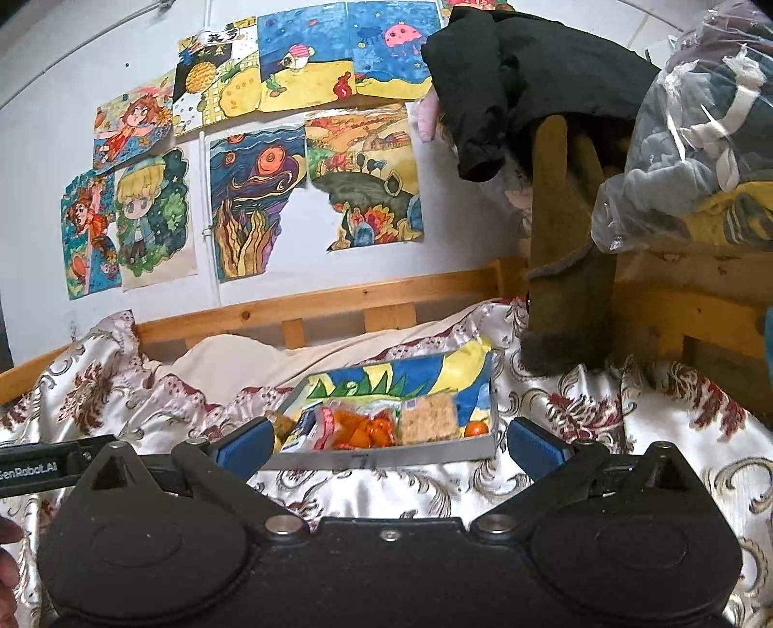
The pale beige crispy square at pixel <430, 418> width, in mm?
Probably around 83 millimeters.
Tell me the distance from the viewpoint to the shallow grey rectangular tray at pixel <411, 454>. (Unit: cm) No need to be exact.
That's 42 centimeters.
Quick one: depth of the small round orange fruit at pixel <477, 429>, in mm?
Its depth is about 418 millimeters.
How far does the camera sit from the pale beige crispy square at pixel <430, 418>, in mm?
About 462 millimeters.
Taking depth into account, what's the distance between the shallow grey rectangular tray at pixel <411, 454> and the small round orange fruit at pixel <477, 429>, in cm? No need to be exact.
Somewhere around 9 centimeters.
